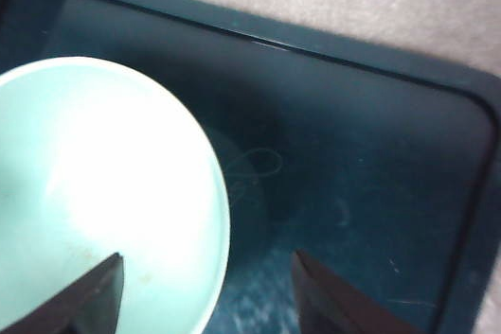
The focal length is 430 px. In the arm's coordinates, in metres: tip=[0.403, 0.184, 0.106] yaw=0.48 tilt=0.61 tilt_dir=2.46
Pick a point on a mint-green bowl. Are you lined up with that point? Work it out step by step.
Mint-green bowl: at (70, 162)
Where the gripper would land if lowered straight down: (217, 264)
Offset right in the image ≈ -0.078 m
Offset up in the image ≈ 0.042 m
Image right, in the arm's axes = (cos(yaw), sin(yaw)) = (cos(0.48), sin(0.48)) = (0.887, 0.462)
Image up, in the arm's axes = (-sin(yaw), cos(yaw)) = (-0.462, 0.887)
Move = offset right · image right + offset up · image up = -0.078 · (0.887, 0.462) + 0.042 · (-0.462, 0.887) = (-0.089, 0.001) m
Goal = tip + move = (0.403, 0.184) + (-0.089, 0.001) = (0.314, 0.185) m
Length of the move = √((-0.089)² + 0.001²) = 0.089 m
Lined up (within 0.02 m)? 0.089 ≥ 0.02, so no
